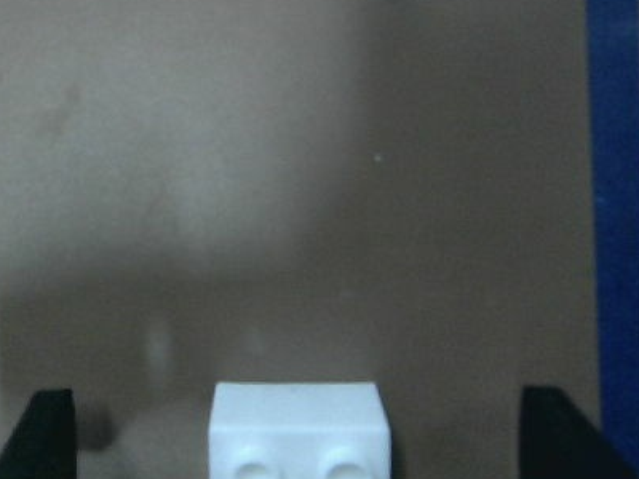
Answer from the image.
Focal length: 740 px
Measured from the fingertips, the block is 2.4 centimetres away.
